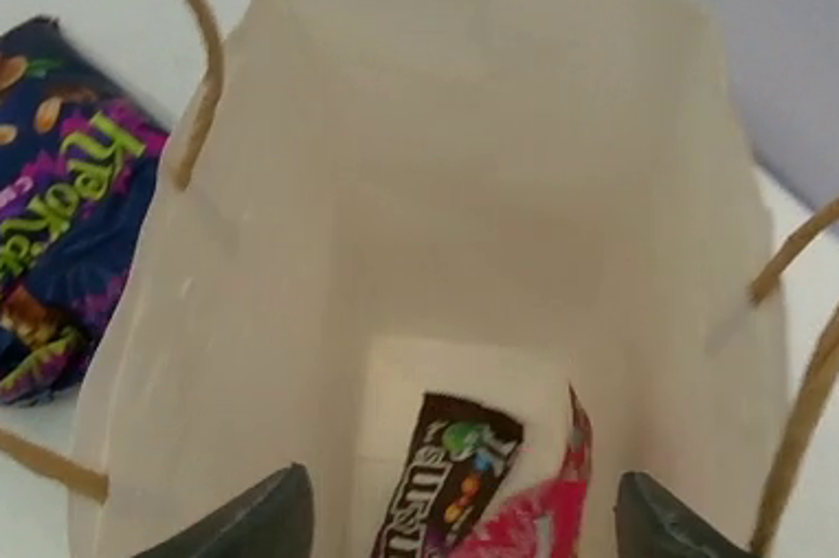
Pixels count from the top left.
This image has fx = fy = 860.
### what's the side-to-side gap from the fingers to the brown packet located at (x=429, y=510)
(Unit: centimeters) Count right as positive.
-2.9

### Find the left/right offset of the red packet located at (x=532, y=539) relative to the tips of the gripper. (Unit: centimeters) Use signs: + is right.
2.2

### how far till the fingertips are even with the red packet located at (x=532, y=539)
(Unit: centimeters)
12.9

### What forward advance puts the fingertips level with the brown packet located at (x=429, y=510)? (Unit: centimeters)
14.1

